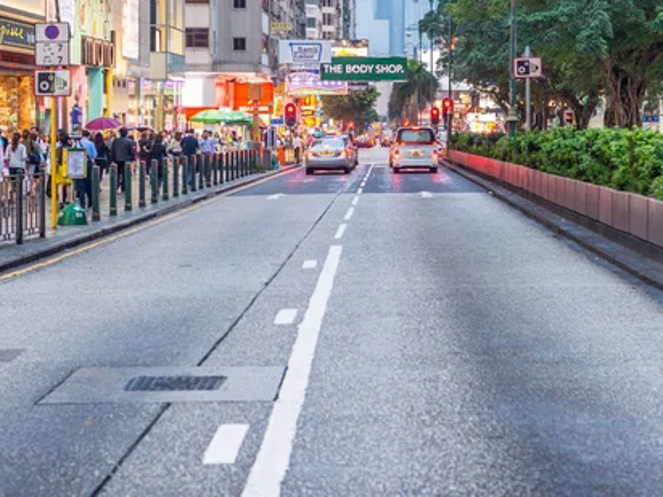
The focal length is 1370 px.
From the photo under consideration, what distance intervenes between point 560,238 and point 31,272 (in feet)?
28.9

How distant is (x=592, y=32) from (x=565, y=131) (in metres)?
15.9

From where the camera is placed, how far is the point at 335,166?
186ft

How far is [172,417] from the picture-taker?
8032 millimetres

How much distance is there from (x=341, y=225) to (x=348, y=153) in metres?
32.9

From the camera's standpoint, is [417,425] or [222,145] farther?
[222,145]

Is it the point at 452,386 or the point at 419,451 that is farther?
the point at 452,386

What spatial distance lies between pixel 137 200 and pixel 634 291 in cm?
2153

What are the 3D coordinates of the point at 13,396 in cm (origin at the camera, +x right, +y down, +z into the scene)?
(-205, 95, 884)

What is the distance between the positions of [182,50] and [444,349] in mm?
61281

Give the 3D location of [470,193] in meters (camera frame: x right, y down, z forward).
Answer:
(3.86, -1.52, 37.82)

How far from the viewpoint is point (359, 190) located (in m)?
40.5

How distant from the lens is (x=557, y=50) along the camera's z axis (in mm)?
49995

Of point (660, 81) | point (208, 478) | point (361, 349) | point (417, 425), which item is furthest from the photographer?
point (660, 81)

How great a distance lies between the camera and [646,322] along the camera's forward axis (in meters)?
12.2

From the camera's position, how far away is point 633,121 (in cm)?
5032

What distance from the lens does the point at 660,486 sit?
252 inches

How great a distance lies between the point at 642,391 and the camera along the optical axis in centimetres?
886

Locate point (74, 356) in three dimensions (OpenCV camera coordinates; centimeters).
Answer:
(-196, 82, 1046)

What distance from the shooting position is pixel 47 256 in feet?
64.4

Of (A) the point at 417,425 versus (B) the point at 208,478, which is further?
(A) the point at 417,425

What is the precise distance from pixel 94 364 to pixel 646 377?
3976 mm

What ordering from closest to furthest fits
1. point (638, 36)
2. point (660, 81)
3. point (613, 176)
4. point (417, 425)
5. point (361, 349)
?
point (417, 425), point (361, 349), point (613, 176), point (638, 36), point (660, 81)
